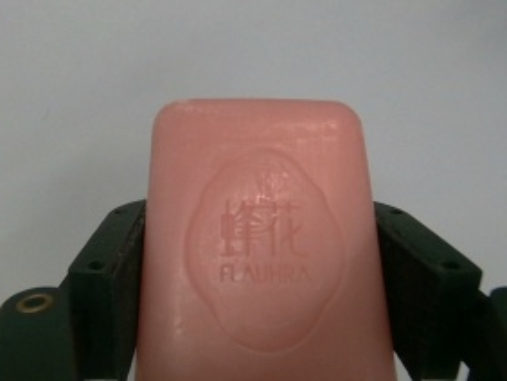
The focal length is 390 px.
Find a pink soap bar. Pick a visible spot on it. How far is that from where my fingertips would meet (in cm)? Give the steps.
Where the fingertips would meet: at (245, 232), depth ≈ 11.4 cm
Pink soap bar: at (266, 342), depth ≈ 6.6 cm
Forward = object depth − fingertip depth = 6.6 − 11.4 = -4.8 cm
Right of the fingertips ≈ 0.0 cm
Down from the fingertips ≈ 1.6 cm
Straight-line distance = √(forward² + right² + down²) = √((-4.8)² + 0.0² + 1.6²) = 5.1 cm
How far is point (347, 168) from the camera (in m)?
0.08
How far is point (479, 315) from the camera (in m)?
0.07
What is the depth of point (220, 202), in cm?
7.2
